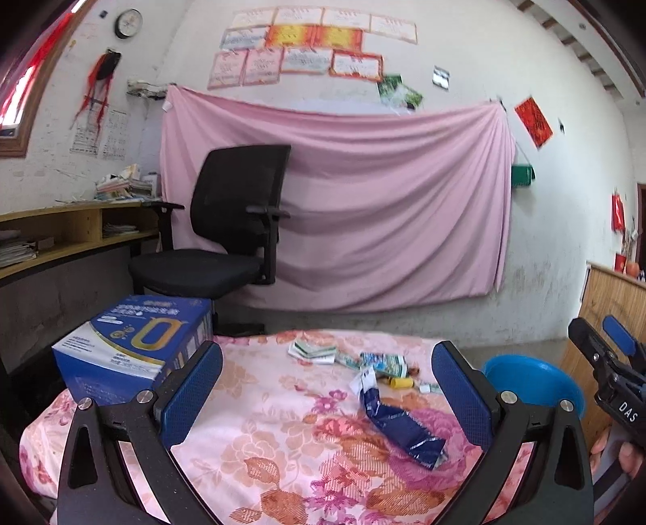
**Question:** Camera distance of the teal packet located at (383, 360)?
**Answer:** Maybe 33.6 cm.

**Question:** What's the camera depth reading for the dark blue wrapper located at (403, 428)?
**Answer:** Depth: 19.0 cm.

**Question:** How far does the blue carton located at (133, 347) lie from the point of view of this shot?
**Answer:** About 17.1 cm.

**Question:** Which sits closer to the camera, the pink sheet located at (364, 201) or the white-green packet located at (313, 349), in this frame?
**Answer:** Looks like the white-green packet.

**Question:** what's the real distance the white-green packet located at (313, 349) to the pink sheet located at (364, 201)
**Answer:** roughly 83.9 cm

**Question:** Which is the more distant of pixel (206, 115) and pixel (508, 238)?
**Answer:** Looks like pixel (508, 238).

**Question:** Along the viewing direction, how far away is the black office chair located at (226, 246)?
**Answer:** 104.7 cm or so.

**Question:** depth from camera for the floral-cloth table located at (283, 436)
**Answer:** About 18.3 cm.

